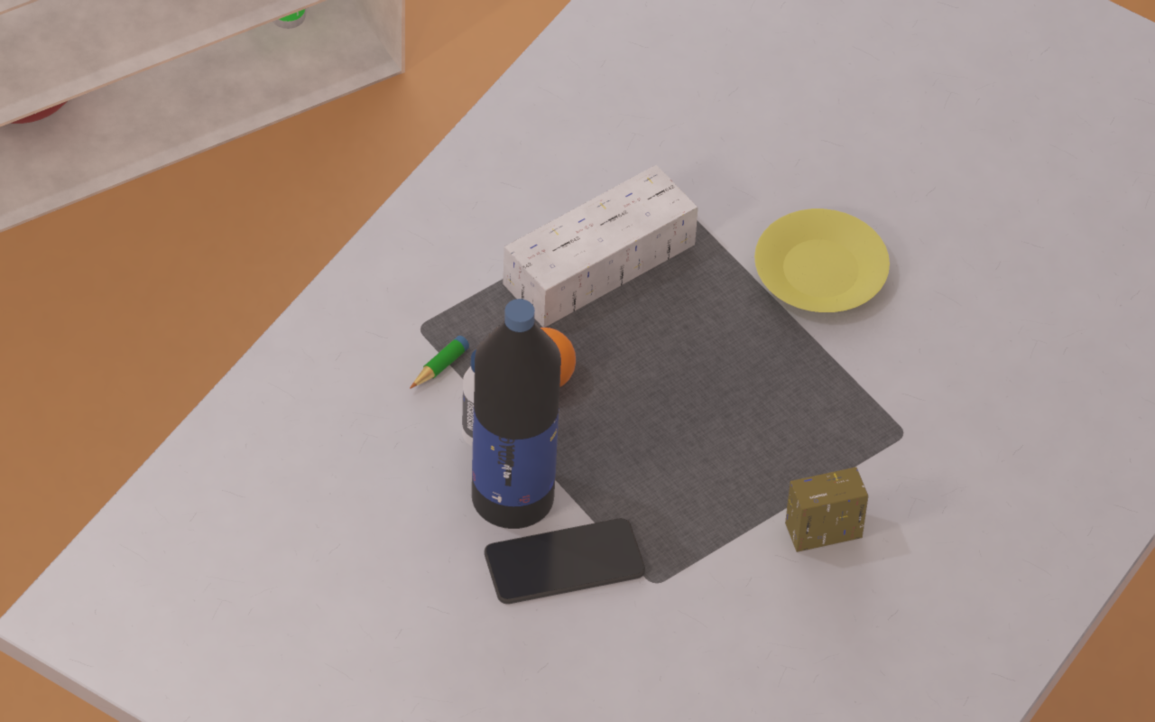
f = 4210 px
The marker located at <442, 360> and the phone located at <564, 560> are 29 cm apart.
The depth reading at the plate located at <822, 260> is 468 cm.
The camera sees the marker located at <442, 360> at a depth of 455 cm.
